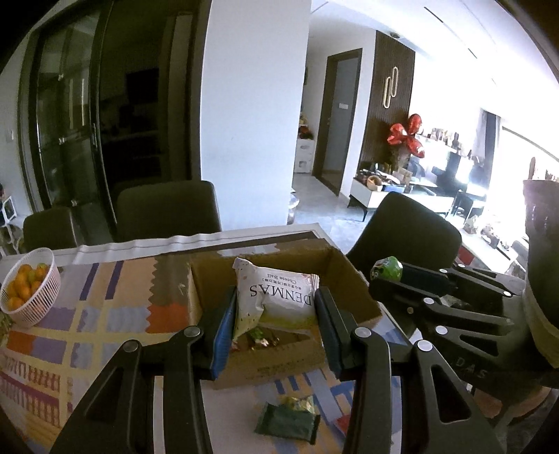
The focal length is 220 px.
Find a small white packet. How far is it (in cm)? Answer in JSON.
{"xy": [272, 298], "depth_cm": 10.2}
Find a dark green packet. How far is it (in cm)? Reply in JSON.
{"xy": [282, 421], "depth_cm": 21.8}
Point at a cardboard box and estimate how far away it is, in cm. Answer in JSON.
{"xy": [297, 353], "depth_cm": 22.1}
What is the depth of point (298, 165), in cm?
348.5
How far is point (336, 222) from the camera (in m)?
2.274
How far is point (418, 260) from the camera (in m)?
0.628
